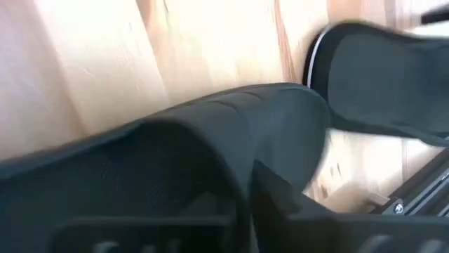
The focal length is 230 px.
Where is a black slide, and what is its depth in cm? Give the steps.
Location: (376, 72)
Endpoints: (372, 133), (389, 30)
Apparent size = √((389 - 372)² + (133 - 30)²) = 104 px
True size ≈ 8.6 cm
Depth = focal length · true size / apparent size = 230 · 8.6 / 104 = 19.0 cm
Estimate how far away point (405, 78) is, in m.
0.199
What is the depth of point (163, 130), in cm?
11.9
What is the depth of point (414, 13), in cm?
22.9
